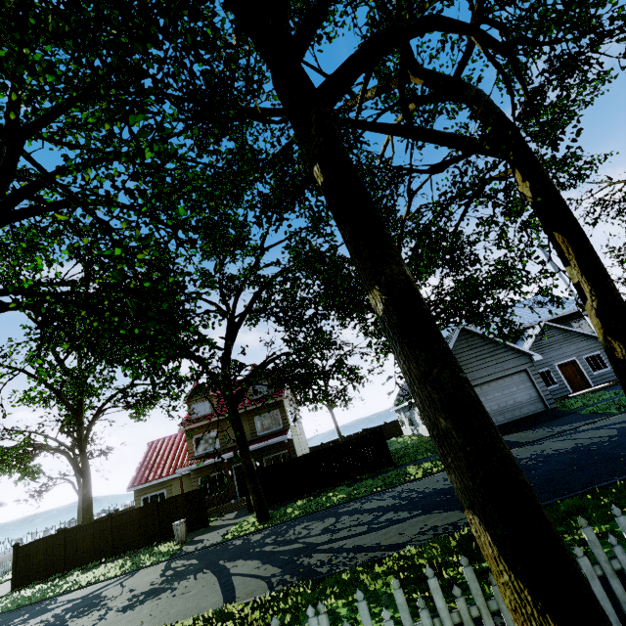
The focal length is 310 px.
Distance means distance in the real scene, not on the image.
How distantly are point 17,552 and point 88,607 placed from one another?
1349cm

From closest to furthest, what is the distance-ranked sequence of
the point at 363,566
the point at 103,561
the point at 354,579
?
the point at 354,579
the point at 363,566
the point at 103,561

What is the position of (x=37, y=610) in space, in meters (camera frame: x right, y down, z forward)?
(-10.45, 11.31, 11.88)

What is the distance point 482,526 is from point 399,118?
624 inches

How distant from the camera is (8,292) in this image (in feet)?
28.1

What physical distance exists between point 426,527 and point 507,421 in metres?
13.2

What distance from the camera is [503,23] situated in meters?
10.1

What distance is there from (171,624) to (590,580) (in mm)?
7762

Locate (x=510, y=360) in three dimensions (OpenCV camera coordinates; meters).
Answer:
(12.02, 2.89, 19.09)

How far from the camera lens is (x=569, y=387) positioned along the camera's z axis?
74.6ft

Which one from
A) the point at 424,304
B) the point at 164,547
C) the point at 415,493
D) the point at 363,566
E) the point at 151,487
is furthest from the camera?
the point at 151,487

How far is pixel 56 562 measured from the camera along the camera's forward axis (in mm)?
17812

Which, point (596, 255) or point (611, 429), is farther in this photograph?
point (611, 429)

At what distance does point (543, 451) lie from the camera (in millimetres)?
11461

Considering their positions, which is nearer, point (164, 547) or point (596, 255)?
point (596, 255)

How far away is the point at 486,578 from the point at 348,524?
630 centimetres

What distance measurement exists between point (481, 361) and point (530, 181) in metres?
14.0

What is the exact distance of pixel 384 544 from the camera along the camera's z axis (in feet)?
25.1

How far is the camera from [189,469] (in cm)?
2162

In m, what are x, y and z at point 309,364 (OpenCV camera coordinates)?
(-0.14, 2.17, 13.24)

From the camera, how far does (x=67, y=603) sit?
453 inches

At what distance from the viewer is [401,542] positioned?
7.47 m

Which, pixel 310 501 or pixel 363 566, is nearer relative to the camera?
pixel 363 566
